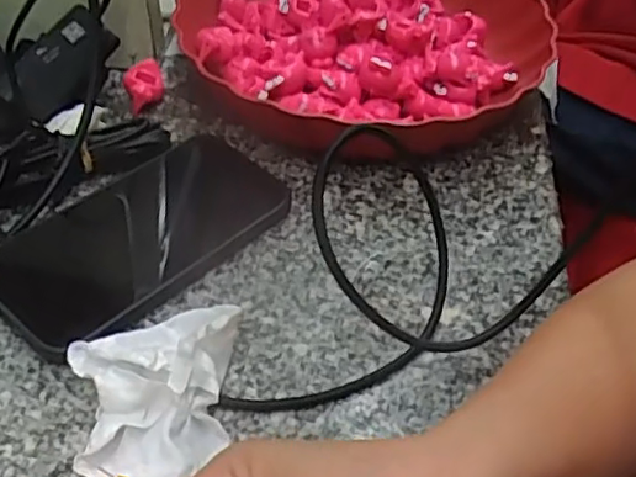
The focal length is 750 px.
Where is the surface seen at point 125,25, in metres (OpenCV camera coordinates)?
(-0.128, -0.141, 0.509)

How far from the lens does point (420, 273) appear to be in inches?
16.22

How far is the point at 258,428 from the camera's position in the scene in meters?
0.342

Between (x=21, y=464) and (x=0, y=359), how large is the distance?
5.9 cm

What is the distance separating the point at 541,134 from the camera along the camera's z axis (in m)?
0.501

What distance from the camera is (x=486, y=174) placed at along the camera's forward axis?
47.3cm

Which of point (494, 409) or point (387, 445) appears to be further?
point (494, 409)

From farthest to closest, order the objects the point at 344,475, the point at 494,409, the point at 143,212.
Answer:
the point at 143,212, the point at 494,409, the point at 344,475

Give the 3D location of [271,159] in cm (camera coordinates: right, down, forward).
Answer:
(-2.9, -4.9, 47.6)

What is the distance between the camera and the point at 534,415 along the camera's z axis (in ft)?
0.919

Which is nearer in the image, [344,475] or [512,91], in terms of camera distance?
[344,475]

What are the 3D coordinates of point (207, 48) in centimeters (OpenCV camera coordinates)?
(-7.2, -12.4, 49.9)

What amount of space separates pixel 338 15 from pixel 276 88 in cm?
6.6

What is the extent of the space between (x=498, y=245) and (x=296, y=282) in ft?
0.390

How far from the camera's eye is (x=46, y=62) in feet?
1.457

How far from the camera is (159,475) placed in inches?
11.90

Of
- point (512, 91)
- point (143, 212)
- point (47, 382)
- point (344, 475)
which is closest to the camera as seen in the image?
point (344, 475)

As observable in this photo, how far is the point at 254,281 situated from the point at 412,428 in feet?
0.383

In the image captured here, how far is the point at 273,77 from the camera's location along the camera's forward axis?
475mm

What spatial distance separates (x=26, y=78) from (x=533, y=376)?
1.080 feet

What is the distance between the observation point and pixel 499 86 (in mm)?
514

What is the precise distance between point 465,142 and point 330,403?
0.705 feet

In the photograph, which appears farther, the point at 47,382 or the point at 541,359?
the point at 47,382
